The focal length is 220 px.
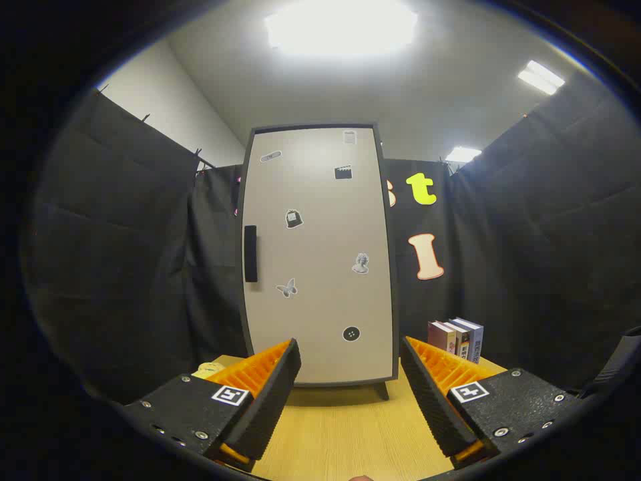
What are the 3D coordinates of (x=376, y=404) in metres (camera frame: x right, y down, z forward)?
(0.123, 0.487, 0.397)

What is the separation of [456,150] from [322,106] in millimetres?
1878

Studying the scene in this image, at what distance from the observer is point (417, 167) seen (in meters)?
1.335

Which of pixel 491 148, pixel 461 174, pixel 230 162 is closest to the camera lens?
pixel 491 148

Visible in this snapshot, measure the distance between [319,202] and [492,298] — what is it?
2.922 feet

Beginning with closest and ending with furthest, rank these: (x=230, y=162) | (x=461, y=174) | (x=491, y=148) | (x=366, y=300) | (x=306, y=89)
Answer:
(x=366, y=300)
(x=491, y=148)
(x=461, y=174)
(x=306, y=89)
(x=230, y=162)

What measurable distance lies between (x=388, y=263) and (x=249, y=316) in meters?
0.335

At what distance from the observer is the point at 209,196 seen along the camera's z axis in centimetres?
137.1

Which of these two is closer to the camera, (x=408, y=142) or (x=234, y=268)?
(x=234, y=268)

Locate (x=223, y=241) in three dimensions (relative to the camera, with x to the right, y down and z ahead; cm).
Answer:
(-59.3, 0.2, 124.0)

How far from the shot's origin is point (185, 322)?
3.329ft

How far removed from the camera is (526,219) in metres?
0.590

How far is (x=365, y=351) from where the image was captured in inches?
16.25

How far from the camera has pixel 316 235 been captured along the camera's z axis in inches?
18.75

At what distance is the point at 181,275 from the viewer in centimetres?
110.7

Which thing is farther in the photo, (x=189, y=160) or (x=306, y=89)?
(x=306, y=89)

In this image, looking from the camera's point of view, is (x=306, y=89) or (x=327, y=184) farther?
(x=306, y=89)

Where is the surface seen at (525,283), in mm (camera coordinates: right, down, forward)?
(802, 190, 563)

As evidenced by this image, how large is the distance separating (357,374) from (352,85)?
7.825ft

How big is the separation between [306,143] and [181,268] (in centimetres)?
110.9

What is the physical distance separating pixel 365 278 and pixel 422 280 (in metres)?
0.798

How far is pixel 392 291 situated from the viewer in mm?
442

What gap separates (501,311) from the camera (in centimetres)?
65.8
